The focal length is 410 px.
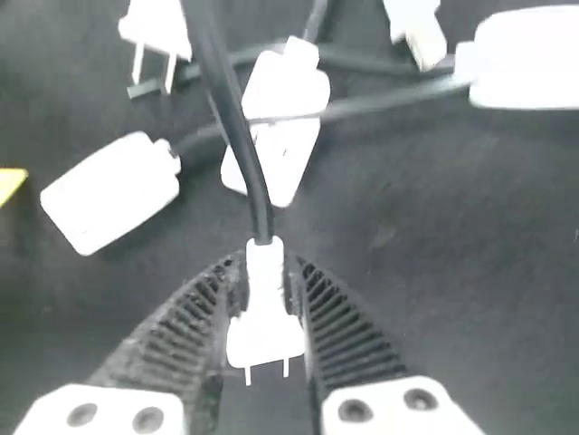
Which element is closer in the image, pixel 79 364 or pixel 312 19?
pixel 312 19

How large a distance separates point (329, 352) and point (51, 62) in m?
0.152

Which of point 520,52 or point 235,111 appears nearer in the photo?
point 235,111

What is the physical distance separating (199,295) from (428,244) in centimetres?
11.4

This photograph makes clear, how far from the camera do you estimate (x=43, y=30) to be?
15.3 centimetres

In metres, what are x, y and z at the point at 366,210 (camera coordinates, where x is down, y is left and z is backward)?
(-0.003, -0.030, -0.179)

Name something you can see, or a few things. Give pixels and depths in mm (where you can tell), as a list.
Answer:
- small white two-prong plug (261, 331): 122 mm
- round glossy black cable (230, 119)

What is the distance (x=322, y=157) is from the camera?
17.1 centimetres

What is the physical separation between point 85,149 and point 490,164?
168mm

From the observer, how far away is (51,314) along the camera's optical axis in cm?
19.9

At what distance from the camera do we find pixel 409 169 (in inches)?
6.78

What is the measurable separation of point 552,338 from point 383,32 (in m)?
0.162

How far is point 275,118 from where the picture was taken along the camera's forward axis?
0.523ft

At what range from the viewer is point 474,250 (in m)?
0.183

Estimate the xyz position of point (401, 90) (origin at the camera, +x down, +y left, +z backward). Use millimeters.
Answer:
(-50, -40, -159)

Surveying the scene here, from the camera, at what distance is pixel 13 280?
7.57 inches

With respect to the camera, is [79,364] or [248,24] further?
[79,364]

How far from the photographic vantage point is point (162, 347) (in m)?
0.090
